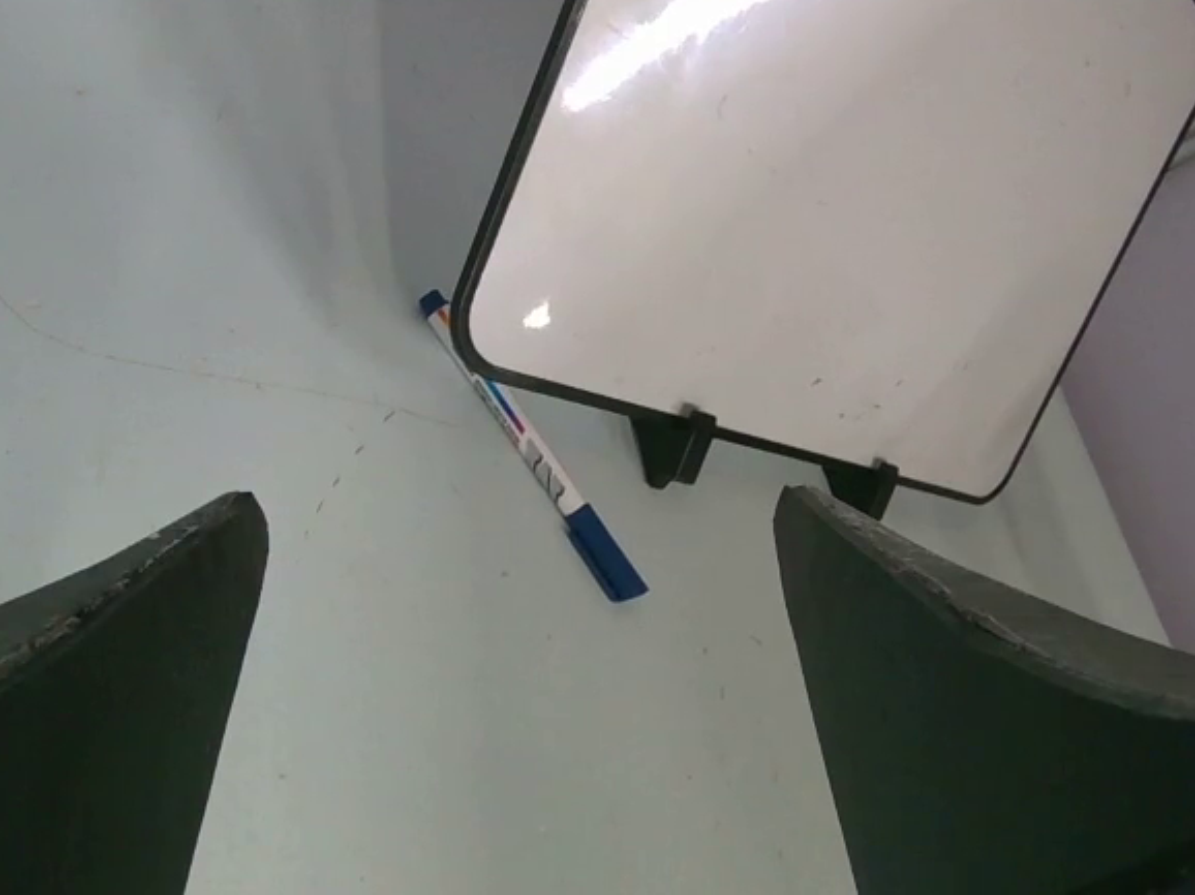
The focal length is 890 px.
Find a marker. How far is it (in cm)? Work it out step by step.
Position in the image: (590, 538)
Edge pixels: (423, 298), (632, 599)
Size in pixels = √((632 - 423)² + (599 - 298)²) = 366 px
True size ≈ 14.0 cm
Depth = focal length · true size / size in pixels = 890 · 14.0 / 366 = 34.0 cm
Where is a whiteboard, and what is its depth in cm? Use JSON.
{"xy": [871, 94], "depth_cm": 36.7}
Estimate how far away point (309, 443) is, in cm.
28.6
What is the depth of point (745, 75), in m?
0.33
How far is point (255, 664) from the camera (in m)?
0.24
